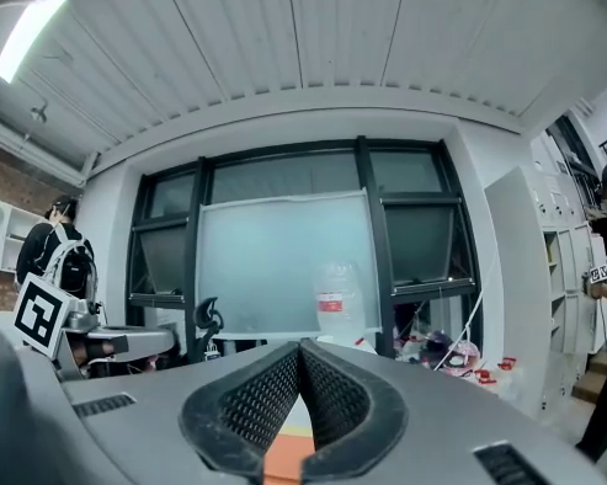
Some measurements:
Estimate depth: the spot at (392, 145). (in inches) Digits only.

67.1

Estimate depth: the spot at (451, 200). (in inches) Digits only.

56.7

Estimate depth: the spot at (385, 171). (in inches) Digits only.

68.6

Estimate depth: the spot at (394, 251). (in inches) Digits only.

62.1

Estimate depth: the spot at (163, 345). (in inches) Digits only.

6.5

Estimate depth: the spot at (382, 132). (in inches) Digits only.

62.7

